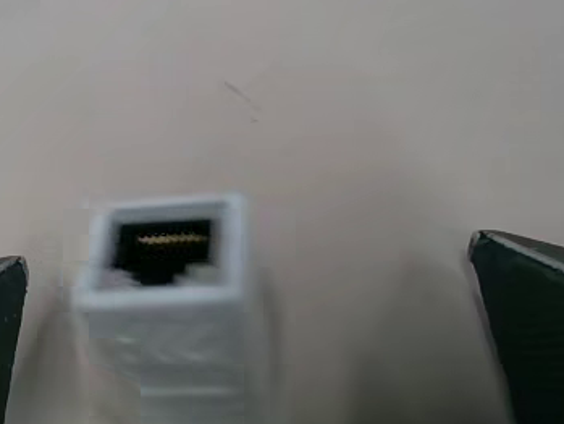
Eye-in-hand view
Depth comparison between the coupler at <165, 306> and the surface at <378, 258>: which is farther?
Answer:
the surface at <378, 258>
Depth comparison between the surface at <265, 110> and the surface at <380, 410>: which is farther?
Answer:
the surface at <265, 110>
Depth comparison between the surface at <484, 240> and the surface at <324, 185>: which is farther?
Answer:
the surface at <324, 185>
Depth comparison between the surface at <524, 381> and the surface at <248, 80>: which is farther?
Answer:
the surface at <248, 80>
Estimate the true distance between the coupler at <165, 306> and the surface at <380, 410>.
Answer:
35 millimetres
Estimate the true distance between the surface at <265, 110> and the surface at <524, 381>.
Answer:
82 millimetres
